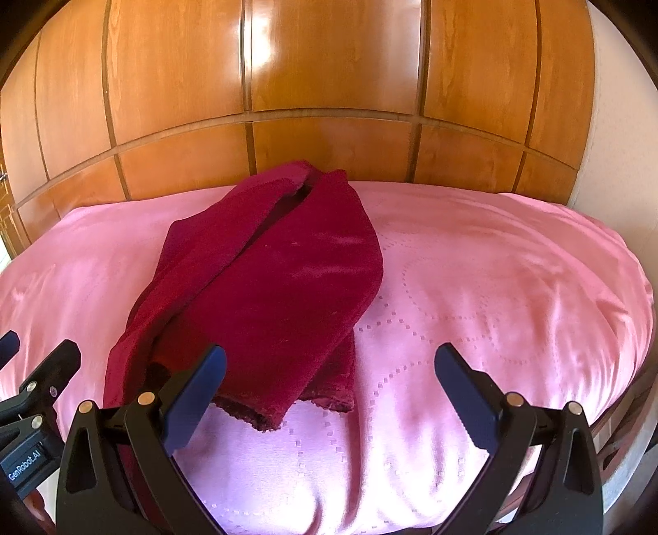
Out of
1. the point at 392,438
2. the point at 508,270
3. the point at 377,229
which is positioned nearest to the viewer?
the point at 392,438

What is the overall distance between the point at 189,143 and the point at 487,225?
2.185 feet

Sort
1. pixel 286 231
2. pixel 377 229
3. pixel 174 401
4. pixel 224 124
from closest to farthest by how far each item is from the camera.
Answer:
pixel 174 401 → pixel 286 231 → pixel 377 229 → pixel 224 124

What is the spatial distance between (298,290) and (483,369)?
0.170 m

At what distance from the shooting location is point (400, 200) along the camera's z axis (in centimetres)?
45.2

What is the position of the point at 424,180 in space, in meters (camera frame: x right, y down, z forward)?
(0.251, -0.249, 0.605)

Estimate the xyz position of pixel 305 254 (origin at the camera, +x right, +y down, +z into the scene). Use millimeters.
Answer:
(-20, -16, 210)

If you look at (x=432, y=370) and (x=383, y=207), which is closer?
(x=432, y=370)

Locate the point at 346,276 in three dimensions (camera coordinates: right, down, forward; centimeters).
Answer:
(1.3, 0.2, 20.2)

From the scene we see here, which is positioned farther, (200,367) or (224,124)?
(224,124)

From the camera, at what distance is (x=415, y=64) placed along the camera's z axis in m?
0.402

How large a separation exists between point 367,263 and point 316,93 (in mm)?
451

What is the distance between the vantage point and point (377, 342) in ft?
0.651

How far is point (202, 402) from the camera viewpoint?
0.079 meters

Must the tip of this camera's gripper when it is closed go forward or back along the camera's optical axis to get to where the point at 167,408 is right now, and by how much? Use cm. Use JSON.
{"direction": "back", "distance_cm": 7.1}

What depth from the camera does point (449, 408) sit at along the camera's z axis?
15.7cm

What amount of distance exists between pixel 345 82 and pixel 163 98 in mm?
423

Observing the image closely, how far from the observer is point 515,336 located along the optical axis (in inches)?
7.80

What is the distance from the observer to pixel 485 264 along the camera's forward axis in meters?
0.288

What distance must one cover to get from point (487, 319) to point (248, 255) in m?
0.233

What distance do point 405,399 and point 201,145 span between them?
631mm

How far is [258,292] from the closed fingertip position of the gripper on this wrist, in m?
0.073

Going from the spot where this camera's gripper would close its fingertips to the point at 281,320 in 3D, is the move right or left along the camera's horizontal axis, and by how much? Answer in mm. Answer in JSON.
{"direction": "left", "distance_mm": 32}

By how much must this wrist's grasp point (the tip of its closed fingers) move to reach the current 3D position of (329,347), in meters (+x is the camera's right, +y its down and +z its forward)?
(-0.001, 0.007, 0.019)

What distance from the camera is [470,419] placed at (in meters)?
0.069

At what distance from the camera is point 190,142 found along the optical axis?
47.9 cm

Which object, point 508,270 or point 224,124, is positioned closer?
point 508,270
